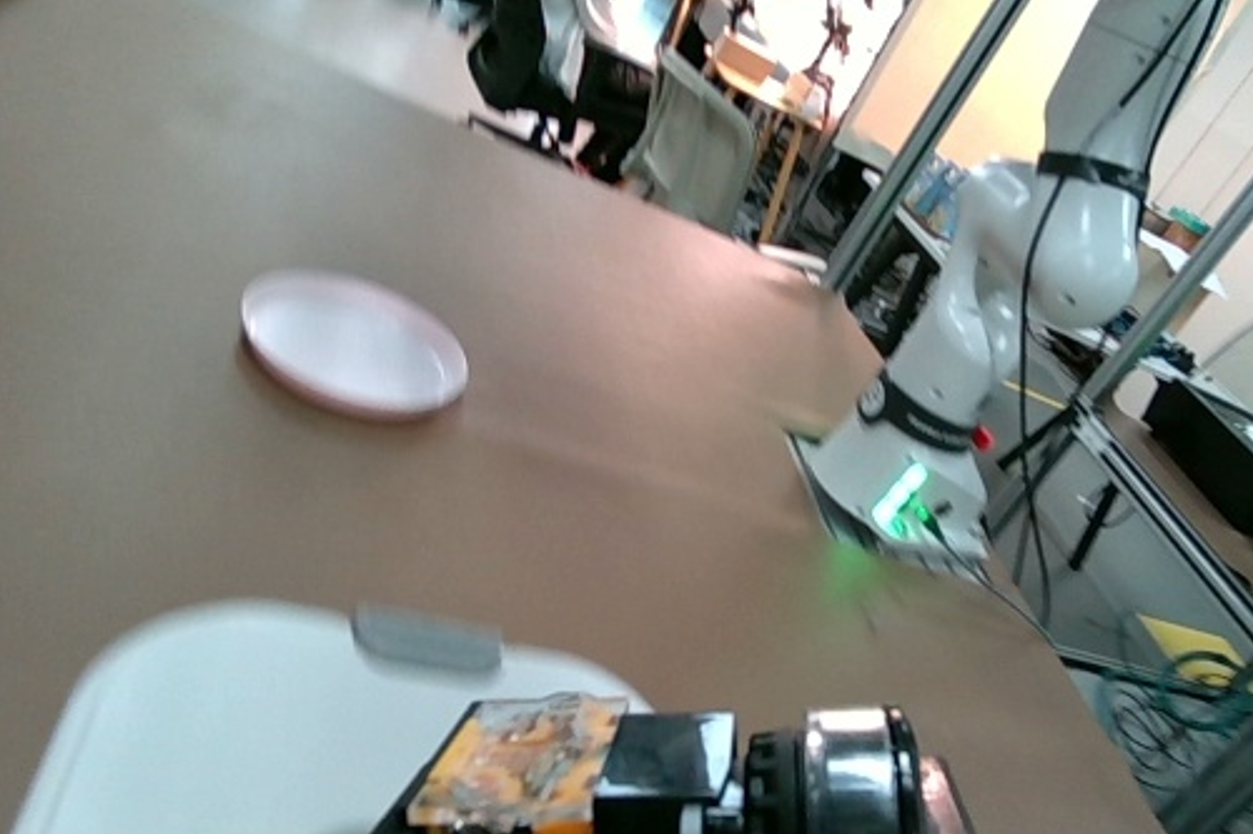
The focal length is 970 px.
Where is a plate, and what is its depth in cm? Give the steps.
Pixel: (347, 344)
Endpoints: (242, 308), (465, 383)
Span in pixels = √((465 − 242)² + (383 − 308)²) = 235 px
Actual span ≈ 18.9 cm
Depth = focal length × actual span / span in pixels = 970 × 18.9 / 235 = 78.0 cm
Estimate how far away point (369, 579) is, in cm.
64.6
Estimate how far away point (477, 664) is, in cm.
63.1
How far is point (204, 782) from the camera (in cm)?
48.1
